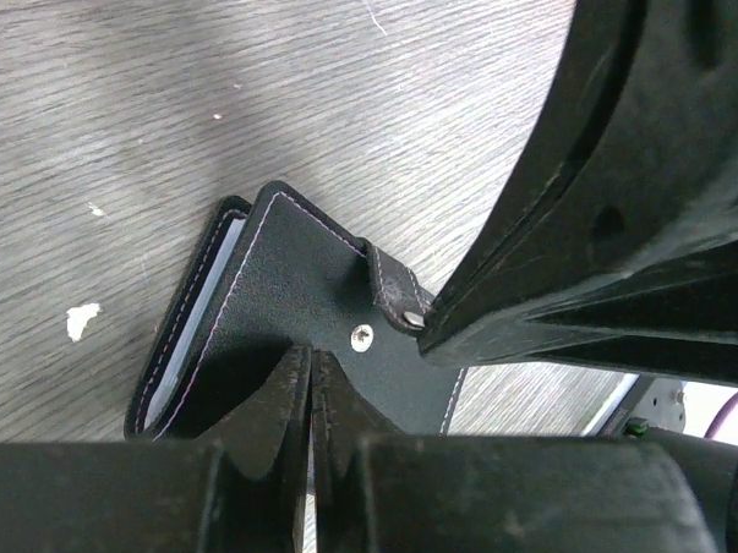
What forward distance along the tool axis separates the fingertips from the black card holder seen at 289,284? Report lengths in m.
Something like 0.014 metres.
